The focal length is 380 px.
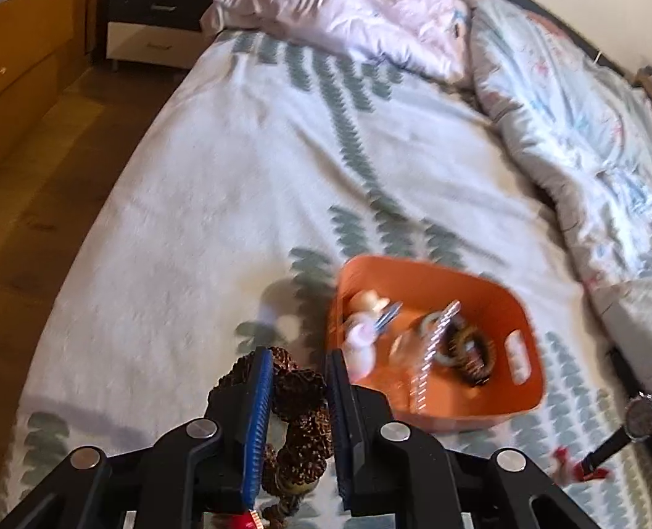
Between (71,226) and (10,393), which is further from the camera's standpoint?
(71,226)

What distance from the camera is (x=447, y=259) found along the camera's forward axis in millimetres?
467

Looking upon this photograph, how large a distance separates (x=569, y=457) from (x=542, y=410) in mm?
69

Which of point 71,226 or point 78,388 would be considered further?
point 71,226

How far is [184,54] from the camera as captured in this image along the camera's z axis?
1279 millimetres

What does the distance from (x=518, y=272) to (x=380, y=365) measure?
0.290 m

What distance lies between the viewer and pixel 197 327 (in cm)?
30.2

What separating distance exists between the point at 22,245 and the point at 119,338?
73.0 cm

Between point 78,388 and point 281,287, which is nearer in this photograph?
point 78,388

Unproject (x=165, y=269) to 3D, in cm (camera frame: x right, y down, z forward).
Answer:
(-14.7, 0.4, 32.9)

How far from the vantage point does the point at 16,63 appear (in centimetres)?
58.2

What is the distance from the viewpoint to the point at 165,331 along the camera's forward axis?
0.290 metres

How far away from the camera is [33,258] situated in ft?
2.334

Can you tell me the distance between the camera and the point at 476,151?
73.4cm

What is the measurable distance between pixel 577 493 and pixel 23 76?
135.1cm

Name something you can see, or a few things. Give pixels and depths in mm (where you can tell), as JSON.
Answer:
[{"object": "orange basket", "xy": [440, 404], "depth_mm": 334}, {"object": "nightstand", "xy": [155, 16], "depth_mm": 1132}, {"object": "brown beaded bracelet", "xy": [304, 415]}, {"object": "watch", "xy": [641, 415]}]

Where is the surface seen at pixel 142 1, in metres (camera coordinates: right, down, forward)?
(-0.675, -1.011, 1.075)

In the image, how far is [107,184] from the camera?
36.67 inches
